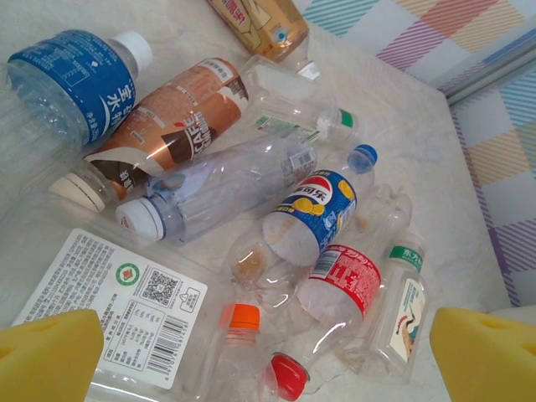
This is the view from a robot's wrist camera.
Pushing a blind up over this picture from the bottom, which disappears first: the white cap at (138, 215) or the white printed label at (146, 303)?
The white printed label.
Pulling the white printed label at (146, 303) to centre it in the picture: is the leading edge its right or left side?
Right.
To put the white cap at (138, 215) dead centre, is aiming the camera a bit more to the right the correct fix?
No.
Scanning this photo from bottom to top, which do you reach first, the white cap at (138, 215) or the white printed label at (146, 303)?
The white printed label.
